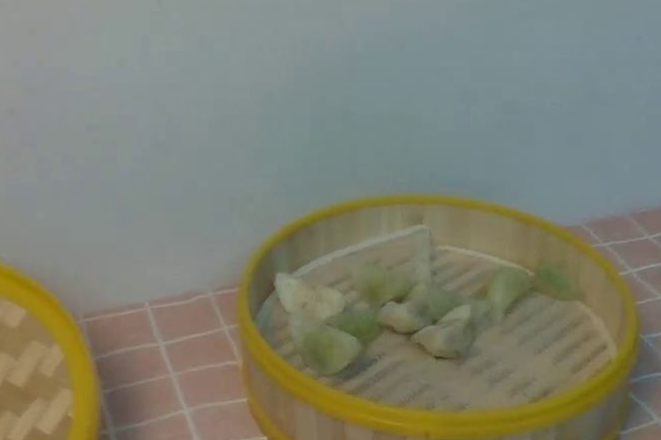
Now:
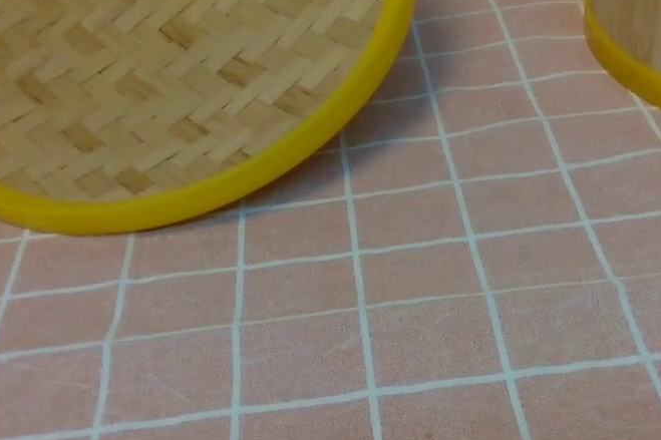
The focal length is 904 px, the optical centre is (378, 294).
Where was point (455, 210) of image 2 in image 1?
out of view
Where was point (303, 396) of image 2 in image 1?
out of view
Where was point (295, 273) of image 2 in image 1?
out of view
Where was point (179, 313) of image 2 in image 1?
out of view
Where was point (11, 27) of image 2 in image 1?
out of view
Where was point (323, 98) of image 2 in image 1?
out of view
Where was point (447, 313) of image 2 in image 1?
out of view
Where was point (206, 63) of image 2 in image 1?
out of view
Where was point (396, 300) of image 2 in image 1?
out of view
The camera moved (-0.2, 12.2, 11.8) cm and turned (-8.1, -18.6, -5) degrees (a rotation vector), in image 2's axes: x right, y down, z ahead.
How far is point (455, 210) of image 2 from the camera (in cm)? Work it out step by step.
Match in image 1: out of view, so can't triangulate
Depth: about 38.1 cm
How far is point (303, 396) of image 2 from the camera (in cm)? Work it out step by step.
Match in image 1: out of view, so can't triangulate
Depth: about 31.1 cm
